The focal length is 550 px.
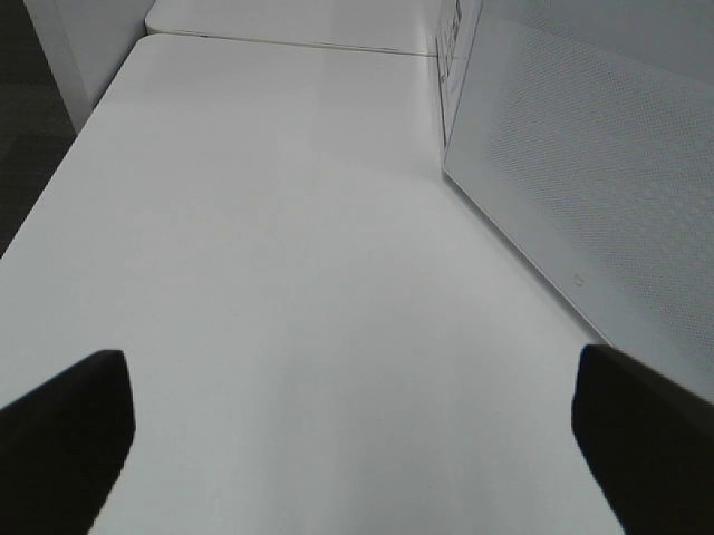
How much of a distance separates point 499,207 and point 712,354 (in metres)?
0.21

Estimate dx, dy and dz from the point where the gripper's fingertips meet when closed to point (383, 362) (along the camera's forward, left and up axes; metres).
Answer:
(0.294, -0.021, -0.058)

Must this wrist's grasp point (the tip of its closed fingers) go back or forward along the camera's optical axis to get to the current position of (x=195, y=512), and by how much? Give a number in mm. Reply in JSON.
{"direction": "forward", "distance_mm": 217}

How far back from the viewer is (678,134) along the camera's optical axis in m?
0.32

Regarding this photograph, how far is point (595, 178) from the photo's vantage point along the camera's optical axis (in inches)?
15.32

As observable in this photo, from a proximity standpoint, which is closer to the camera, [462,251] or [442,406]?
[442,406]

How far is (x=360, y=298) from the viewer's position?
455 mm

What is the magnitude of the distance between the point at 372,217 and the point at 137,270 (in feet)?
0.69

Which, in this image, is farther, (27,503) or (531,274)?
(531,274)

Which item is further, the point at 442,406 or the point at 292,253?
the point at 292,253

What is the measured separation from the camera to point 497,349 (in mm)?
428

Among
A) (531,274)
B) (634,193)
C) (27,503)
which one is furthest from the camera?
(531,274)

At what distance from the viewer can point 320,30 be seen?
2.541 ft

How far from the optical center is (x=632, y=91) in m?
0.34

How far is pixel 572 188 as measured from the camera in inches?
16.20

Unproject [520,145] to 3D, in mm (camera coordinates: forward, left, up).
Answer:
(455, -136, 81)

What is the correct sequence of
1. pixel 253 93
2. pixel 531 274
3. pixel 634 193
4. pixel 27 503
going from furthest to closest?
pixel 253 93 → pixel 531 274 → pixel 634 193 → pixel 27 503

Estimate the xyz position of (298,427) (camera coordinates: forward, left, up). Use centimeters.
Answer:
(37.7, 3.8, -12.6)

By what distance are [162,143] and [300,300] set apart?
0.25 m

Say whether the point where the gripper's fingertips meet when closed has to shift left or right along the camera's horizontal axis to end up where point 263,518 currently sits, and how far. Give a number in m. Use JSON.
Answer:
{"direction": "left", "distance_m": 0.055}

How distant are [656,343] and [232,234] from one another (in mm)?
346

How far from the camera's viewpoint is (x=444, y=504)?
0.35 metres

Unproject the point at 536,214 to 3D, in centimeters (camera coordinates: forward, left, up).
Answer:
(46.3, -15.2, 2.4)

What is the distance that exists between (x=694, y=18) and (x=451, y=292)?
0.834ft

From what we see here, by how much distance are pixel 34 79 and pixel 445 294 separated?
7.480 feet

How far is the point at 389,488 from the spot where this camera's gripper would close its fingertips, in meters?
0.26

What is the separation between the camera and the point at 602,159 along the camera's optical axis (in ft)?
1.24
